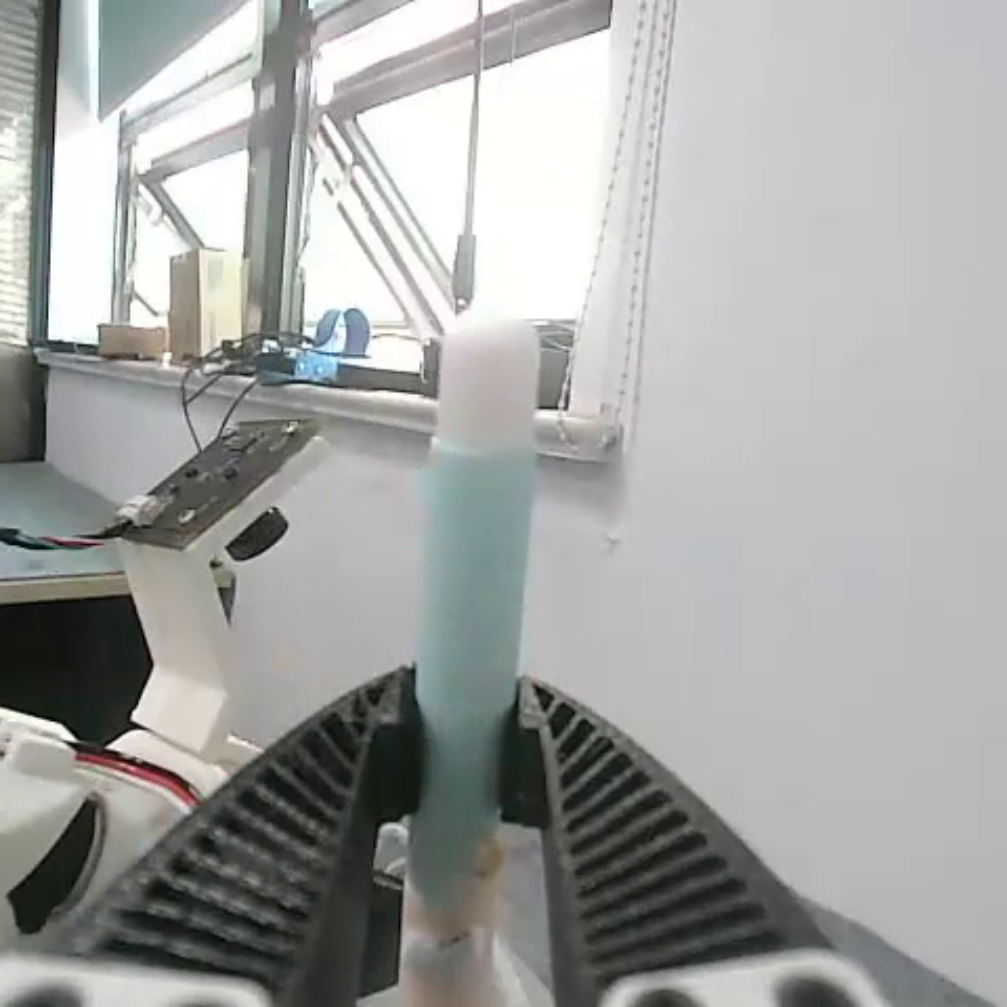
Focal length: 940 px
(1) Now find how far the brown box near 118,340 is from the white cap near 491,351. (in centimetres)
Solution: Somewhere around 214.4 cm.
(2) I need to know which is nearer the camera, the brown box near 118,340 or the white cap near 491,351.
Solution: Looks like the white cap.
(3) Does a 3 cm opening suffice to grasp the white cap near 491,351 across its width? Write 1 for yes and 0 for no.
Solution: 1
